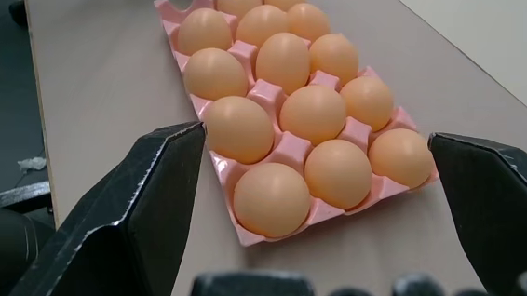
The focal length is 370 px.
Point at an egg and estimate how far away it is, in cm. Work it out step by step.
Position in the image: (272, 197)
Edge pixels: (233, 200), (310, 200)
Span in the image = 310 - 233 = 77 px
Actual span: about 4.2 cm
Depth = focal length * actual span / span in the image = 370 * 4.2 / 77 = 20.2 cm
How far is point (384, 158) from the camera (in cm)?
22.6
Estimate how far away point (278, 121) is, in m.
0.243
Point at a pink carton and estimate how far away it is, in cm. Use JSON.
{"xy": [290, 151], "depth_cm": 21.8}
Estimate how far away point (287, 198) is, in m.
0.185
